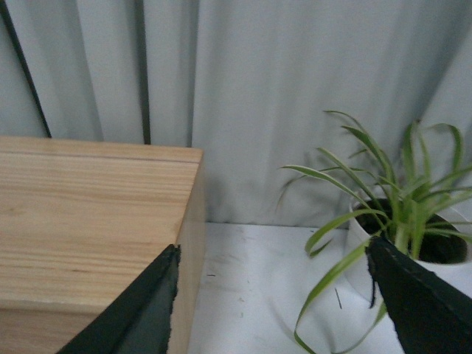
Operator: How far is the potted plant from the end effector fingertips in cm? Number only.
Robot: 36.0
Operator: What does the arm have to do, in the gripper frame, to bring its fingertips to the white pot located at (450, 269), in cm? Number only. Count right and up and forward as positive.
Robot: [25.9, -20.9, 18.4]
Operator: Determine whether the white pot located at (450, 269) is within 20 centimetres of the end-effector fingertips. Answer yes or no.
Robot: no
